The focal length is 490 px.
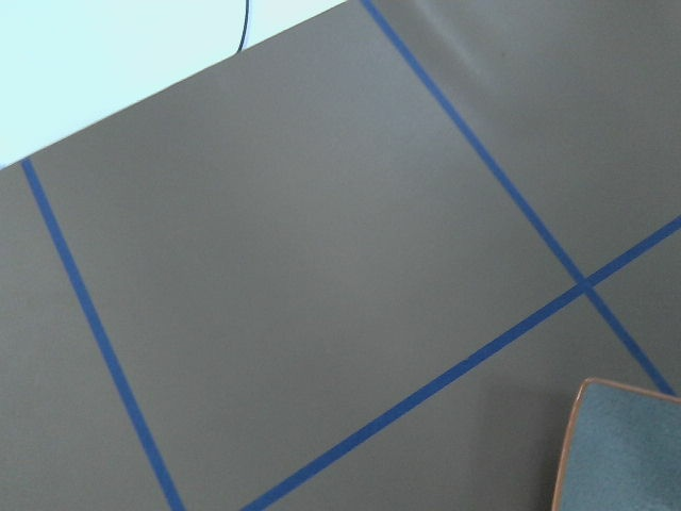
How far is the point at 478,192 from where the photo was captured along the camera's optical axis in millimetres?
505

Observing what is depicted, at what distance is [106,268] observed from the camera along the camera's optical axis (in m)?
0.47

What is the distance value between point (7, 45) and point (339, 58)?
0.49 meters

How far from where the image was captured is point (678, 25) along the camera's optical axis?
58.4 cm

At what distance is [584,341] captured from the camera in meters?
0.46

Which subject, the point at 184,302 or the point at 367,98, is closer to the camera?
the point at 184,302

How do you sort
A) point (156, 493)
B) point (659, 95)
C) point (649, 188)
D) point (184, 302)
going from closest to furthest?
point (156, 493)
point (184, 302)
point (649, 188)
point (659, 95)

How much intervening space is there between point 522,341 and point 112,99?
1.949 feet

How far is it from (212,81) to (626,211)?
0.46 metres

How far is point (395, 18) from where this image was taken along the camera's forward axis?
22.76 inches

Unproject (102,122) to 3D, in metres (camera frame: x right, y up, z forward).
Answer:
(-0.253, 0.143, 0.524)

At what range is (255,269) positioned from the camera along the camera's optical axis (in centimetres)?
47.3

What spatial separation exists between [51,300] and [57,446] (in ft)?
0.43

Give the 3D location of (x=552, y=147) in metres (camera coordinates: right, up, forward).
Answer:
(0.226, 0.117, 0.525)

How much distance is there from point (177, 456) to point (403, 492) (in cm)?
19.3

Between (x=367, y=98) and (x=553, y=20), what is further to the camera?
(x=553, y=20)

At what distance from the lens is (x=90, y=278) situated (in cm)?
46.7

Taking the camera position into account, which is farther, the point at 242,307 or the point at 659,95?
the point at 659,95

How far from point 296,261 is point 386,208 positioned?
0.11 m

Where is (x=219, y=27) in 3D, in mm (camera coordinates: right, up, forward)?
(-173, 330, 707)

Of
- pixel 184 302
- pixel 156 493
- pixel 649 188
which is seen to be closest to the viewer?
pixel 156 493

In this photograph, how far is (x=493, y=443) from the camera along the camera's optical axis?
42.4 cm

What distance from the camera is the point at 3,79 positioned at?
2.209 ft
